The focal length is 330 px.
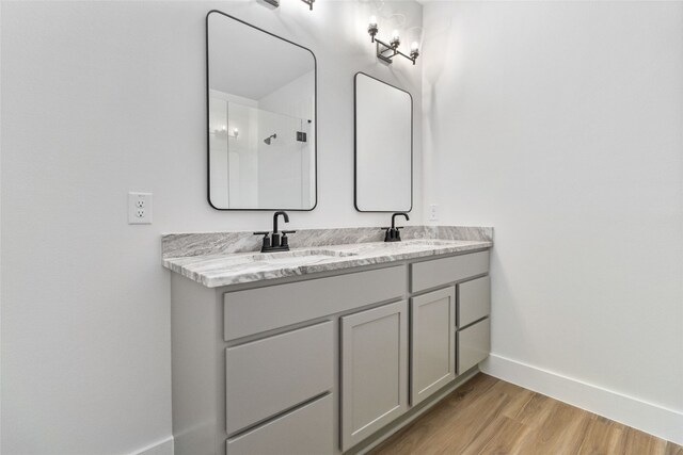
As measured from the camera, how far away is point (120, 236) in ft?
4.01

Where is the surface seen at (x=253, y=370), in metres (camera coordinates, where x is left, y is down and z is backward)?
(0.27, 0.43, -1.00)

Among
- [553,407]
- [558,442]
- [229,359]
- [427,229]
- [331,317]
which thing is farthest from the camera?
[427,229]

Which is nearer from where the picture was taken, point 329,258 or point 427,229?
point 329,258

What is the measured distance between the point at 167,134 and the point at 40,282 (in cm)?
67

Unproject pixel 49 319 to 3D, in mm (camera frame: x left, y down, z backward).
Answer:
(972, 306, -1099)

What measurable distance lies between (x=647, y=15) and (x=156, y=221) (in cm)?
240

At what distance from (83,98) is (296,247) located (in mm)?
1030

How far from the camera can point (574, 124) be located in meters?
1.78

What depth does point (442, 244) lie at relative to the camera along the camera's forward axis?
2068 millimetres

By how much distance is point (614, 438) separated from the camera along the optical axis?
1523mm

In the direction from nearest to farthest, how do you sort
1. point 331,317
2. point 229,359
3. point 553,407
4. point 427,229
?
point 229,359
point 331,317
point 553,407
point 427,229

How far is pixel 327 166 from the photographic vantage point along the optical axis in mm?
1888

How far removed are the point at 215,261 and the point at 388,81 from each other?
5.60 ft

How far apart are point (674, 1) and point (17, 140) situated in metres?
2.67

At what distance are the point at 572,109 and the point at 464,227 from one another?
89cm

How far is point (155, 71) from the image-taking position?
4.25ft

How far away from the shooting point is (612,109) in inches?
65.1

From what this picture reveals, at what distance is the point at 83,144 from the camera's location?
45.3 inches

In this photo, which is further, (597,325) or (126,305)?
(597,325)

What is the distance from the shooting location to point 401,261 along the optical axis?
149 cm

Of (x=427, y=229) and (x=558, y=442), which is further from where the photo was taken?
(x=427, y=229)

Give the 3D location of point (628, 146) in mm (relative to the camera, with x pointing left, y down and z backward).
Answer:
(-1399, -396, -1610)
